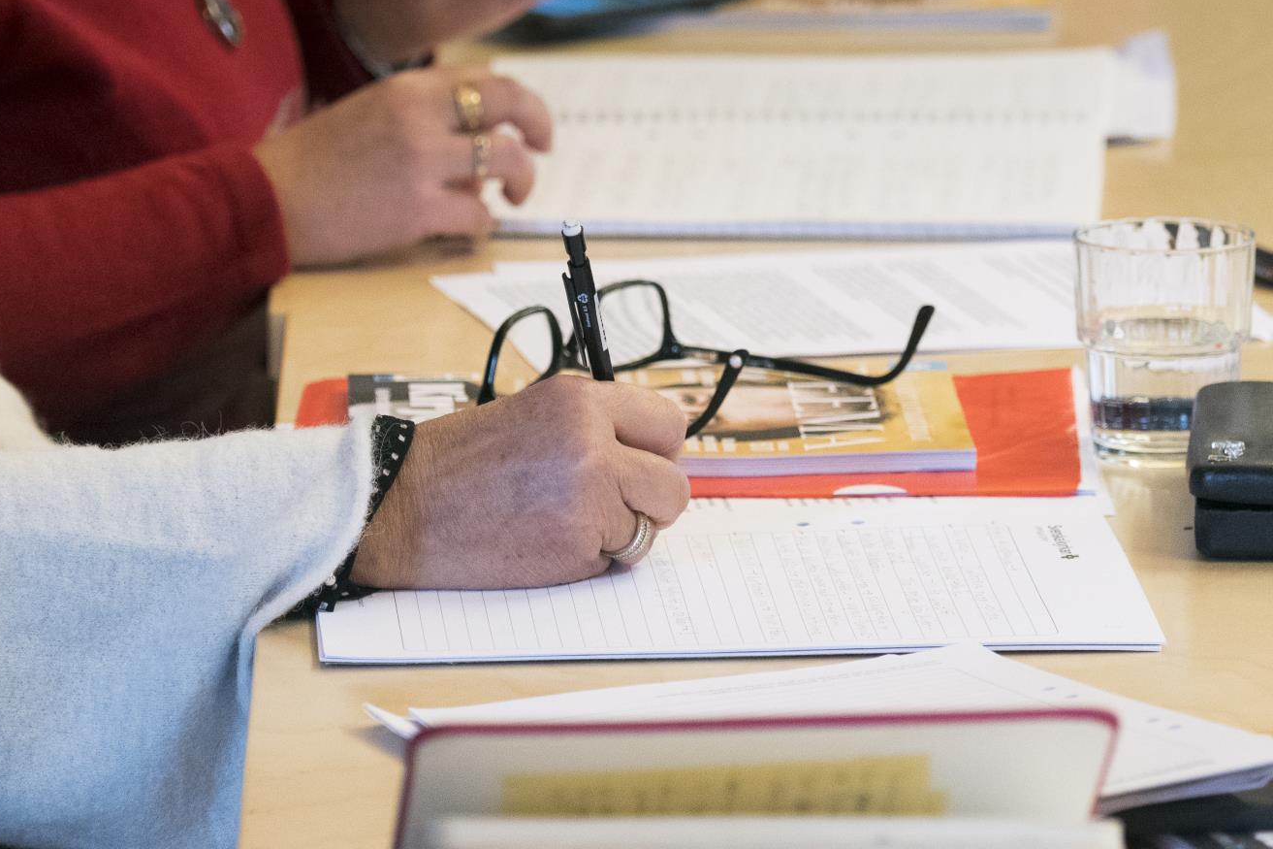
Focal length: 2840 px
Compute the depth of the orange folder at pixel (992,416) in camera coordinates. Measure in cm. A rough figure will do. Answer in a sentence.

The range from the camera to the orange folder at pixel (992,416) is 104 cm.

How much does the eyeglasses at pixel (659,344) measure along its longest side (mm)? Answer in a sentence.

The object referred to as the eyeglasses at pixel (659,344) is roughly 165 mm long.

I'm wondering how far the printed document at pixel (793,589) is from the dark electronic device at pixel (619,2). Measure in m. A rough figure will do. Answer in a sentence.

The Euclidean distance from the dark electronic device at pixel (619,2) to the printed document at pixel (793,589) measures 0.64 m.

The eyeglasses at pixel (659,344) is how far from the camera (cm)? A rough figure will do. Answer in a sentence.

From where the picture was taken, the eyeglasses at pixel (659,344) is about 110 cm away.

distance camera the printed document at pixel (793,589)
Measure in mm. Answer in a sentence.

The camera is separated from the printed document at pixel (793,589) by 941 mm.

